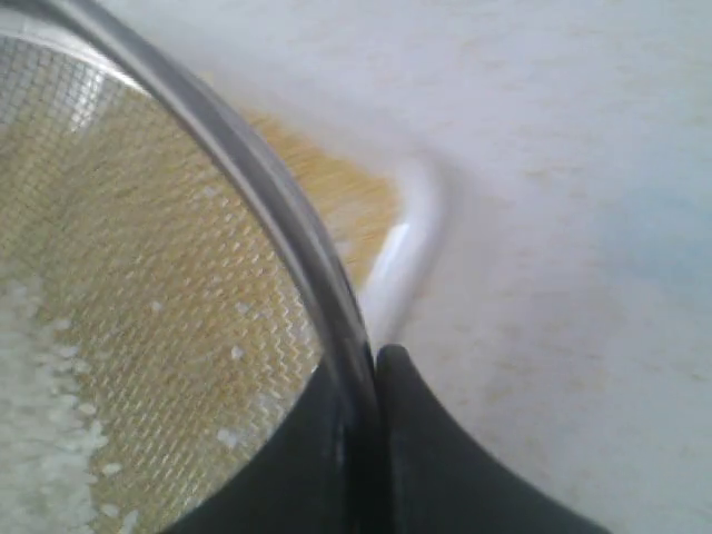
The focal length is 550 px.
The distance between the lens and the spot at pixel (658, 358) is 221 millimetres.
Judging by eye, the spot at pixel (577, 405) is 224 millimetres from the camera.
The camera sees the spot at pixel (691, 139) at a depth of 210 millimetres.
The camera is separated from the spot at pixel (569, 364) by 222 millimetres.
From where the picture was taken, the spot at pixel (415, 141) is about 215 millimetres away.
The distance from the camera to the spot at pixel (304, 98) is 214 millimetres.
